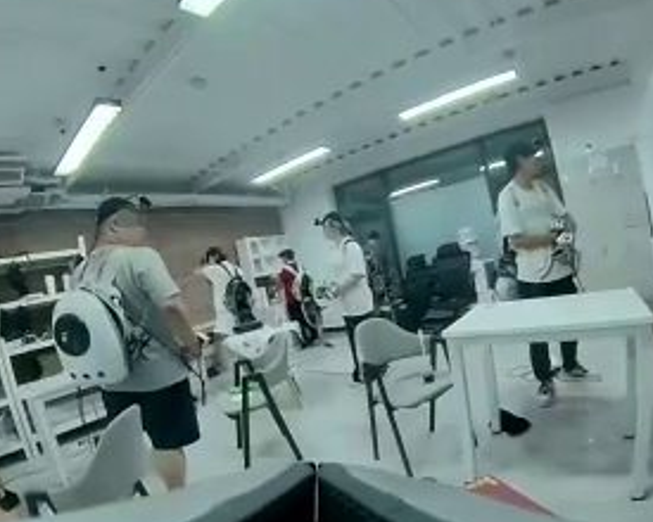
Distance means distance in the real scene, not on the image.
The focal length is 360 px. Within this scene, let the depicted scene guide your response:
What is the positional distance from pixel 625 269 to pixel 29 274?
21.229 feet

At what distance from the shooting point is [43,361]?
2.824m

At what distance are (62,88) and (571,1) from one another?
4.108 metres

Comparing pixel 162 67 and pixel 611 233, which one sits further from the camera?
pixel 611 233

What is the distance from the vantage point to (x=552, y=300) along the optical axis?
1.632 meters

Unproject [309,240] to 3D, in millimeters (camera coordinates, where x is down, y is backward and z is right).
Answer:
(-304, -5315, -247)

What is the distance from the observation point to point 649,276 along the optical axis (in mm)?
3258

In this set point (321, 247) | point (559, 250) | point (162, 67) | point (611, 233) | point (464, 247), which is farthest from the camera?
point (321, 247)

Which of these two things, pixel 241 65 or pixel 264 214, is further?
pixel 264 214

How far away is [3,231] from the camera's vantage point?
311.4 cm

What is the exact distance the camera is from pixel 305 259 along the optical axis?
5.369 metres

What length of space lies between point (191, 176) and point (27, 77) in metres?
3.017

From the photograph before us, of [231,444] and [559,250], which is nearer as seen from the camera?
[559,250]

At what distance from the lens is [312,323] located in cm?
492.0

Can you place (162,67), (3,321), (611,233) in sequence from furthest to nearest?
(611,233), (3,321), (162,67)

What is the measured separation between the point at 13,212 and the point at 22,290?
3.444ft

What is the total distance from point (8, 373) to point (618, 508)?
4281 millimetres

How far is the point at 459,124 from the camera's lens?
4487mm

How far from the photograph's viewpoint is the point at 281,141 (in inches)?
166.97

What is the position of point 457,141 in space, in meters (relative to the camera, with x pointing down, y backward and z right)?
(-1.601, -4.518, 1.718)

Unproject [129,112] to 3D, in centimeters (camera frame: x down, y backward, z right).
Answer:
(-140.4, -298.8, -181.4)

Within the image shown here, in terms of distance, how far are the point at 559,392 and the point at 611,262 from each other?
2.415 m

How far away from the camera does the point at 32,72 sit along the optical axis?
1.968m
